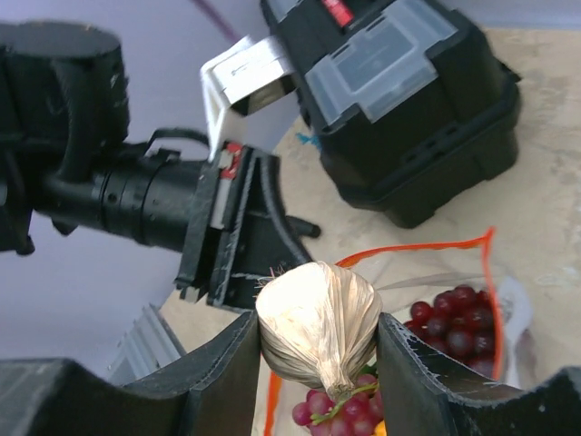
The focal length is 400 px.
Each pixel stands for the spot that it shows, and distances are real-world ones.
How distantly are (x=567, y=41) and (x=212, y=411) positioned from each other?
0.630 m

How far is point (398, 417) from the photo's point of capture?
10.2cm

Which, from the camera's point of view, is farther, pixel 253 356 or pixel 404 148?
pixel 404 148

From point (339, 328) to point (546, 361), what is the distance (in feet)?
1.126

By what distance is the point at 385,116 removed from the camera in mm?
364

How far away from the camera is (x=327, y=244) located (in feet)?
1.935

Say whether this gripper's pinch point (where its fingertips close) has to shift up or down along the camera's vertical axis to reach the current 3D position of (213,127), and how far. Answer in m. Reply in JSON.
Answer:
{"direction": "up", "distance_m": 0.089}

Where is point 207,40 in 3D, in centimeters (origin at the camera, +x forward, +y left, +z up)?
(66.2, 13.5, 29.1)

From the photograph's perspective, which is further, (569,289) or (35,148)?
(569,289)

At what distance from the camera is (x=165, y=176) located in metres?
0.243

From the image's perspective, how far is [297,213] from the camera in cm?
66.2

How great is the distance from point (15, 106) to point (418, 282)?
0.418 metres

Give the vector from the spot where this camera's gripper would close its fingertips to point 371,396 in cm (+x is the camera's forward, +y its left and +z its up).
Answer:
(16.9, -5.6, -10.8)

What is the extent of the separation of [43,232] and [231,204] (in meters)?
0.545

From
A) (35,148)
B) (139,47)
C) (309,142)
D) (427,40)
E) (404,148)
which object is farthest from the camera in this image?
(309,142)

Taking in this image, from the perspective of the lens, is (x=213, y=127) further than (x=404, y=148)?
No

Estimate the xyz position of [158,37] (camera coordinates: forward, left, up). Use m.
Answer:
(0.621, 0.200, 0.275)

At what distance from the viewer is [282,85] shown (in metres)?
0.224

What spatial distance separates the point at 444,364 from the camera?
0.280ft

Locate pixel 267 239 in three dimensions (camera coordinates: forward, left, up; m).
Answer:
(0.250, 0.014, -0.013)

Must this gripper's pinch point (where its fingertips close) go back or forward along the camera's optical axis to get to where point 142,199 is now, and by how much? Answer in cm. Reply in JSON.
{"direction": "forward", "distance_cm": 9.4}

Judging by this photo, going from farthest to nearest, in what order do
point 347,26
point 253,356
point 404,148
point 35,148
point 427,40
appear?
1. point 347,26
2. point 404,148
3. point 427,40
4. point 35,148
5. point 253,356

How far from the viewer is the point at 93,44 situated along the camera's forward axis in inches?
8.34

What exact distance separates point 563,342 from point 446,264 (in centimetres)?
14.6

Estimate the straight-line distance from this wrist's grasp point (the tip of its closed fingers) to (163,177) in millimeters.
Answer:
144

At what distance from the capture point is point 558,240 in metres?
0.394

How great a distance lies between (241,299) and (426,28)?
11.74 inches
